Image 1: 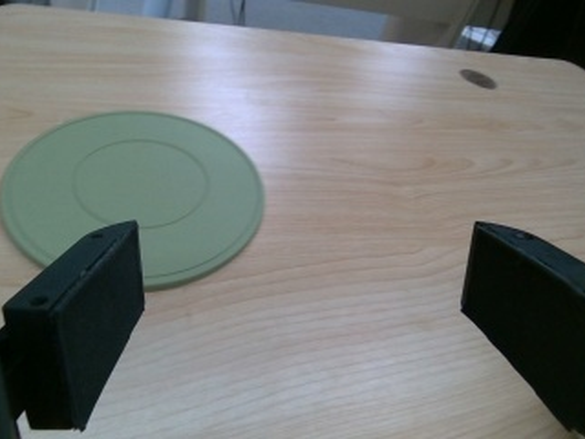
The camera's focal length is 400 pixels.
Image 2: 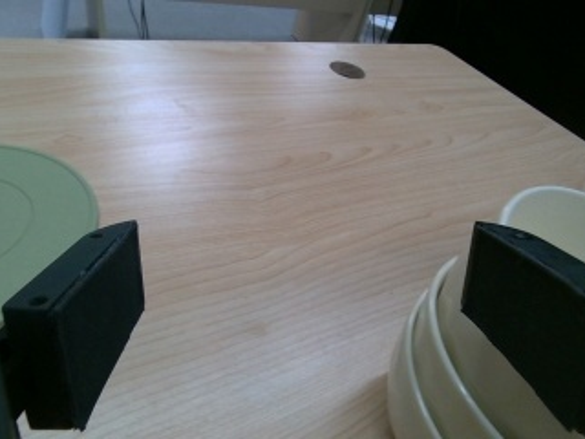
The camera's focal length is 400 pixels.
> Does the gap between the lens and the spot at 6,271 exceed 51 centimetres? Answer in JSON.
{"estimate": false}
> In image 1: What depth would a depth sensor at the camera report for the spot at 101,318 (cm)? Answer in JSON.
{"estimate_cm": 7}
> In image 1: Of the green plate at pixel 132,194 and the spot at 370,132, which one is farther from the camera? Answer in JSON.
{"estimate": "spot at 370,132"}
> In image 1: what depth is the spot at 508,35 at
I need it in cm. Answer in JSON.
{"estimate_cm": 142}
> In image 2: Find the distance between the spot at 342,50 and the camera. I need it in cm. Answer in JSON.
{"estimate_cm": 58}
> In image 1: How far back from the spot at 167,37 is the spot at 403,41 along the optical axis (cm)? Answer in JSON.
{"estimate_cm": 174}
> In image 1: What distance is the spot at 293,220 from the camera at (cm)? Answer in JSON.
{"estimate_cm": 27}
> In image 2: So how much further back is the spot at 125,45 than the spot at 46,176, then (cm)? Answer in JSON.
{"estimate_cm": 17}
